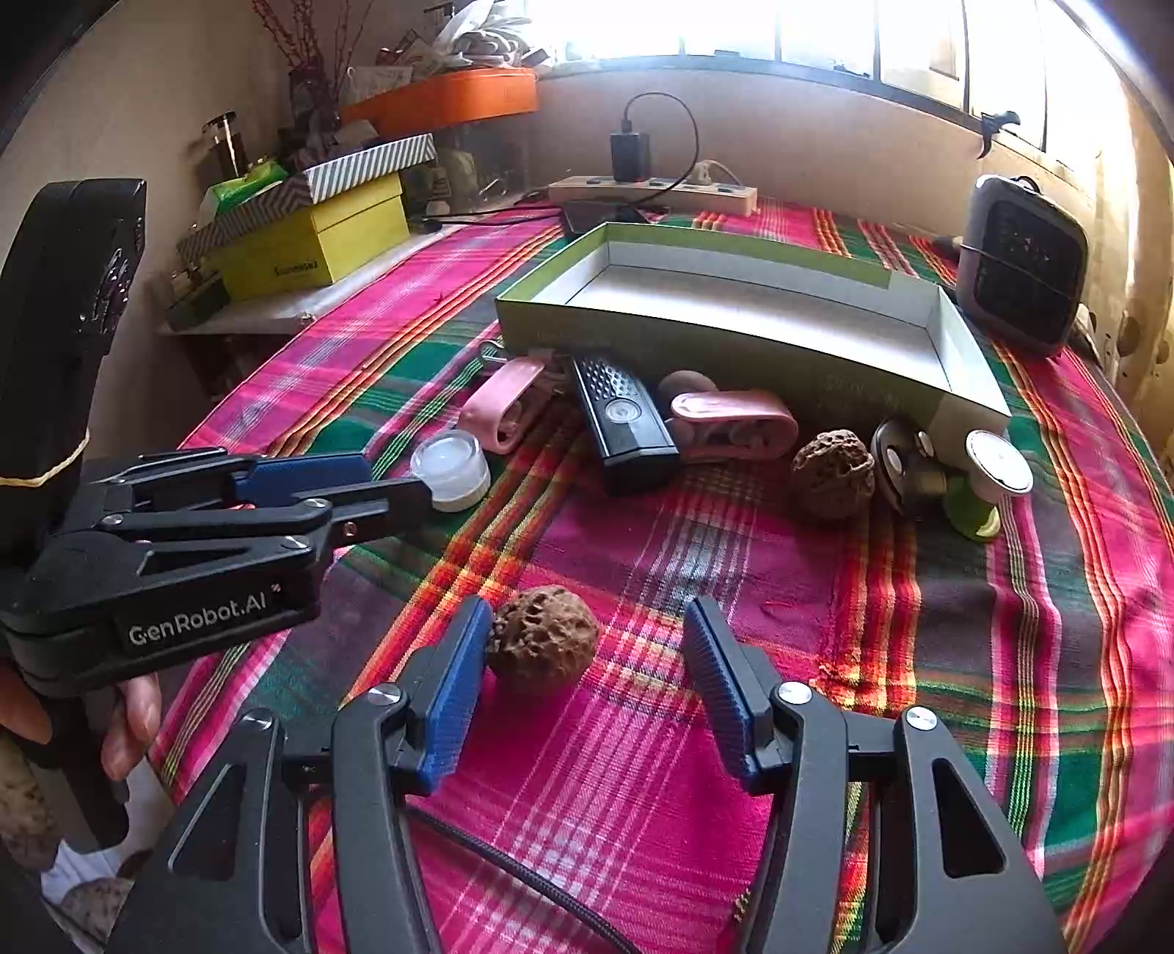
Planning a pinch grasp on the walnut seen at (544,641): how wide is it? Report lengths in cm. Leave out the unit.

2.6

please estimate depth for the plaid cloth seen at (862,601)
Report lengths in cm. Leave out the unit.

11.9

